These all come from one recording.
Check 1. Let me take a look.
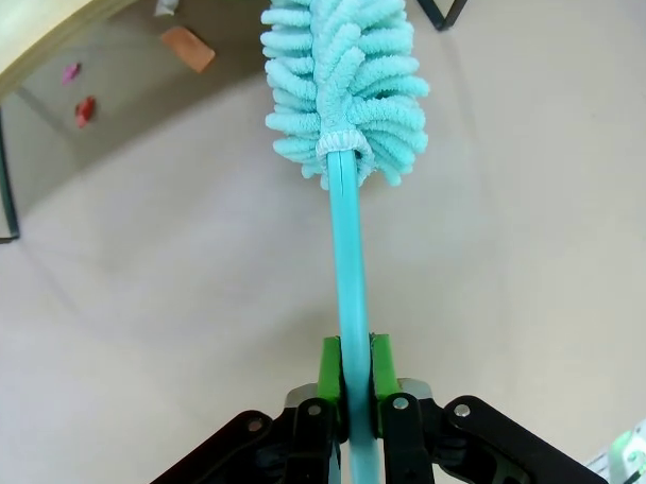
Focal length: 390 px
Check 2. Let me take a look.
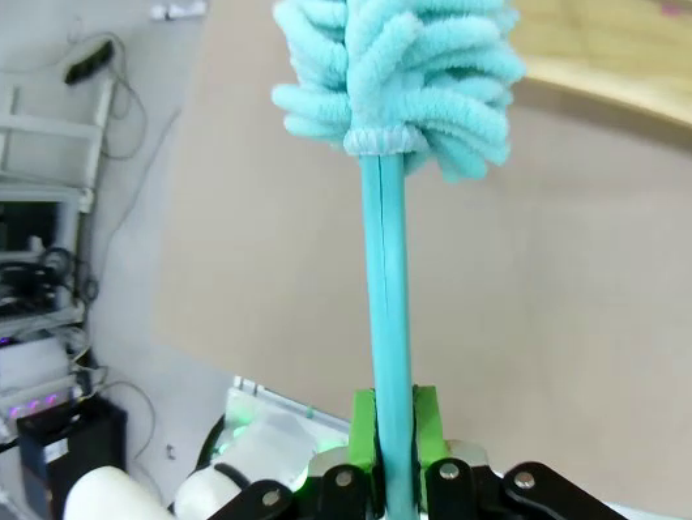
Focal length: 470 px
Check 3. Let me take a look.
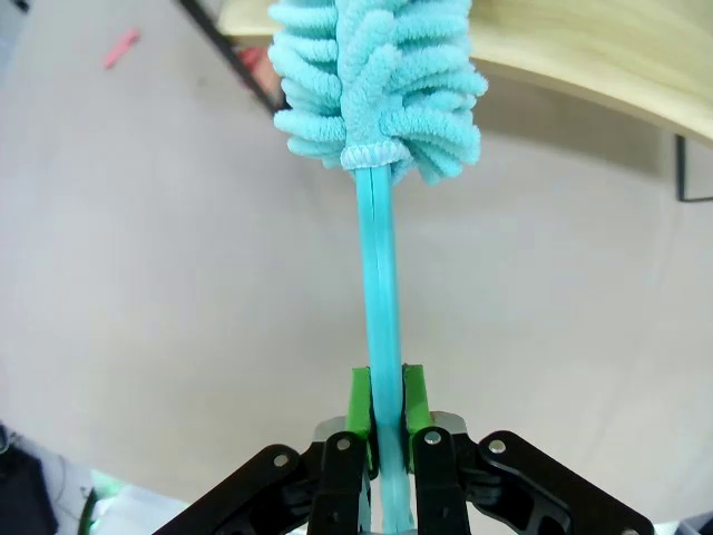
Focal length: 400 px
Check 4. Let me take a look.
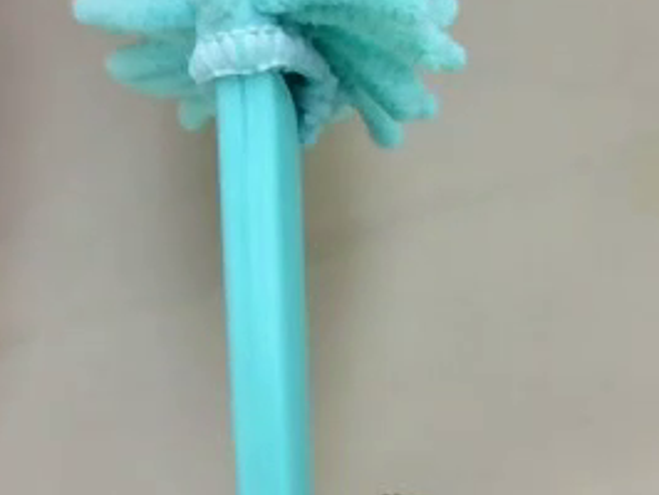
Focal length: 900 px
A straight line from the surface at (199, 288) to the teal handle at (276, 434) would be 266 mm long.
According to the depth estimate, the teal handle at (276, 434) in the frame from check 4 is 127 mm from the camera.
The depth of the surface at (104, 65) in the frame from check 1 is 264 mm.
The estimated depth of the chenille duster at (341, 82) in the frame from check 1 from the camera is 113 mm.
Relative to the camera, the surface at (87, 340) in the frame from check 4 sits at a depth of 380 mm.
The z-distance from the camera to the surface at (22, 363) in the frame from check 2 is 1731 mm.
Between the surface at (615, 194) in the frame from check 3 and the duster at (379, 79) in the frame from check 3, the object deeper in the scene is the surface at (615, 194) in the frame from check 3.
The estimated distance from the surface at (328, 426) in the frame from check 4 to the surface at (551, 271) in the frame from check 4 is 123 mm.
